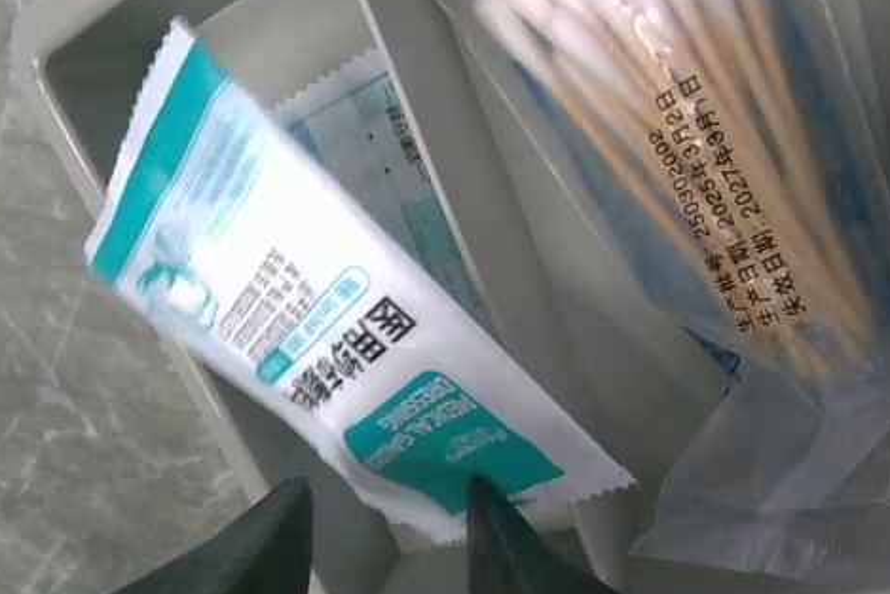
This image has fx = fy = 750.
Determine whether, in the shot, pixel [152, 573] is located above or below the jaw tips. Below.
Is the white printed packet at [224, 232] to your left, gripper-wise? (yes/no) Yes.
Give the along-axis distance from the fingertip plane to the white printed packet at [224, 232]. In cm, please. 2.0 cm.
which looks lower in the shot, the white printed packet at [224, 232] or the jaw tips The jaw tips.
